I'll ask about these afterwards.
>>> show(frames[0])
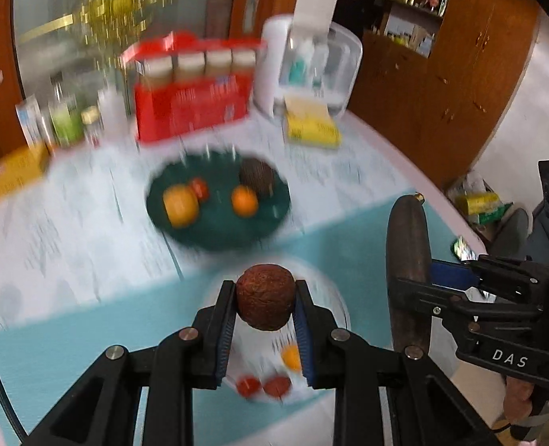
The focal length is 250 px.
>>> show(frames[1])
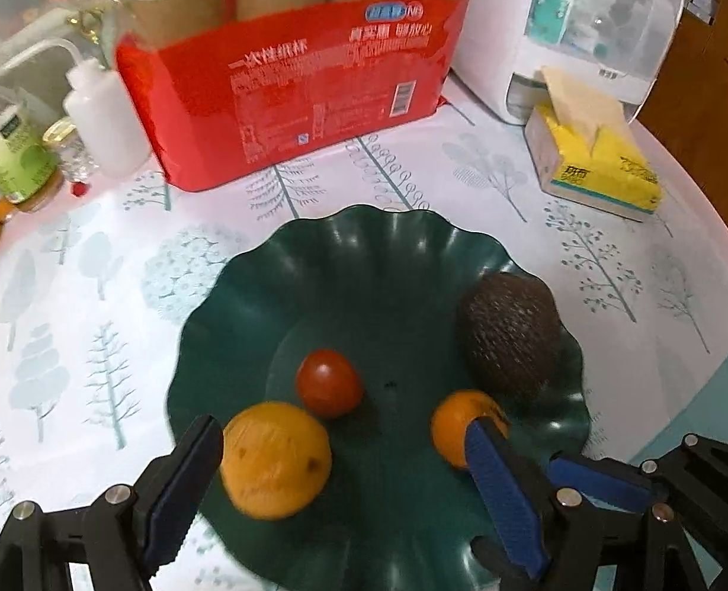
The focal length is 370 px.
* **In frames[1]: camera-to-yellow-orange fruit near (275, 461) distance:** 139mm
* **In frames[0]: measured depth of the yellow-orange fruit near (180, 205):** 334mm
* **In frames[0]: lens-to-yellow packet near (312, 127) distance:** 542mm
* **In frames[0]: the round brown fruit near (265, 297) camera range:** 109mm
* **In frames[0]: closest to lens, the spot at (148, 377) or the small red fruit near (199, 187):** The spot at (148, 377)
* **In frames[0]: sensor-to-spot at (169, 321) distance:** 273mm
